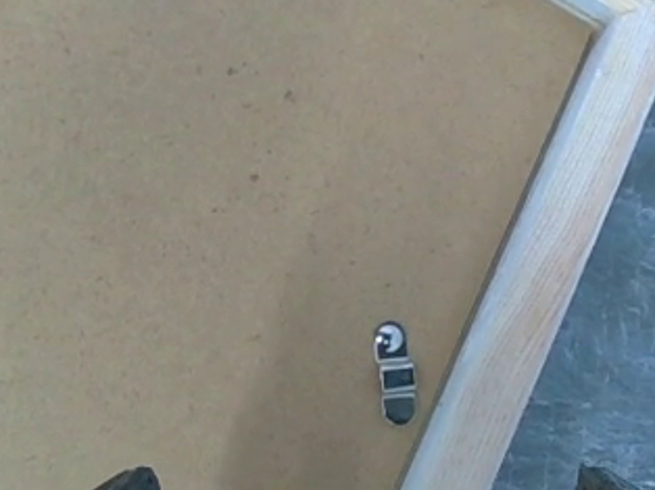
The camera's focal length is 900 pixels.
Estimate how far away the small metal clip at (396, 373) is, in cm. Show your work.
True size: about 2.4 cm
Endpoints: (389, 321), (404, 424)
Size in the image = sqrt((404 - 389)^2 + (424 - 321)^2) = 104 px
Distance = focal length * true size / size in the image = 900 * 2.4 / 104 = 20.8 cm
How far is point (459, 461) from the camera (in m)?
0.21
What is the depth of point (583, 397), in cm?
22.0
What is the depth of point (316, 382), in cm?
20.5
